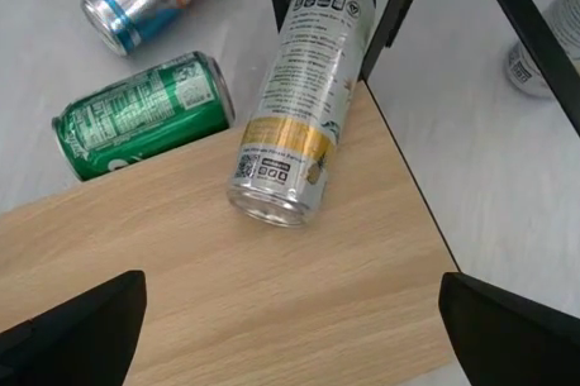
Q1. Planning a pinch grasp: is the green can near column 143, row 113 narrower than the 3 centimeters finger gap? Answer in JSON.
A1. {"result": false}

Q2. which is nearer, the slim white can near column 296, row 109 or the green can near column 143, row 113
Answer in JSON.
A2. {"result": "slim white can"}

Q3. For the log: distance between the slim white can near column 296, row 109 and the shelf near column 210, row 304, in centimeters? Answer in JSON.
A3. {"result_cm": 13.2}

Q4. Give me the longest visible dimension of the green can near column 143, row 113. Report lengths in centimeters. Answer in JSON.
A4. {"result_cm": 12.3}

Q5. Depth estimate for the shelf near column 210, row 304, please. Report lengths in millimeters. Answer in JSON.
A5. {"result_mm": 265}

